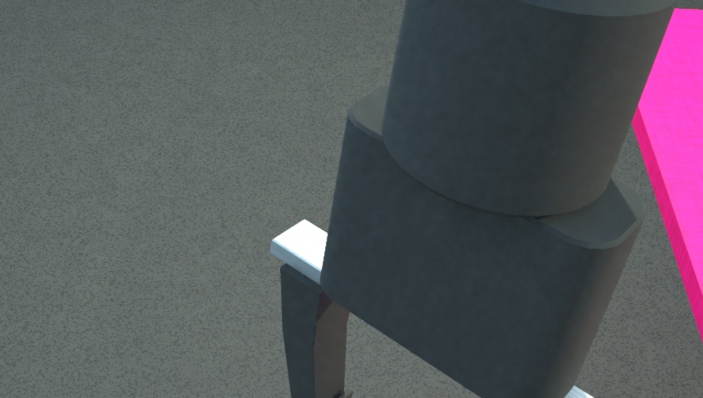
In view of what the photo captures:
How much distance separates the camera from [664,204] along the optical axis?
86.9cm

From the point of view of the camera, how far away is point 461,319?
0.771 feet

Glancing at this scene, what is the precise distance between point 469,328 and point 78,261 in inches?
71.19

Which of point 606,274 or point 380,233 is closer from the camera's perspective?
point 606,274

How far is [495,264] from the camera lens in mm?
221

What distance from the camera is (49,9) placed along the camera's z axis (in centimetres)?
277.7

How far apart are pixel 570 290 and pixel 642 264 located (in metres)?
1.85

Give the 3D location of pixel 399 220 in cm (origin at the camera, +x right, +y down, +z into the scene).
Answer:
(1.2, 0.6, 23.5)

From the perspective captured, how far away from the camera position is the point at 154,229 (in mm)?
2021

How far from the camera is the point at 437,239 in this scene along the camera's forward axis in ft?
0.75

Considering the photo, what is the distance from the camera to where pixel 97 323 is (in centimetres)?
180.3

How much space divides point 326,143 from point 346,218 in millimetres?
2041

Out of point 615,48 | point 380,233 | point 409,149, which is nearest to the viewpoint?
point 615,48

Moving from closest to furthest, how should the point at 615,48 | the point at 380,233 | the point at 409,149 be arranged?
the point at 615,48 < the point at 409,149 < the point at 380,233

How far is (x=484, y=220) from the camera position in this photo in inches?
8.56

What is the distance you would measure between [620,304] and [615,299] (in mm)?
16

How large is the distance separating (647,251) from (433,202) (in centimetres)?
188.2

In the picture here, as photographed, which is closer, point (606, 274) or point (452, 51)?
point (452, 51)

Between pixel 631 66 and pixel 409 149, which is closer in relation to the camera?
pixel 631 66

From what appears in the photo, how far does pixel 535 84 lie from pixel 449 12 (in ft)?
0.07

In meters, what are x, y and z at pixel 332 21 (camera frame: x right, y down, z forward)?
(-0.058, -0.530, 2.759)

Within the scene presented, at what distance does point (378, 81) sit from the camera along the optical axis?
2505mm

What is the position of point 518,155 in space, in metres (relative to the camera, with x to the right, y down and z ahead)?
(0.035, -0.009, 0.195)
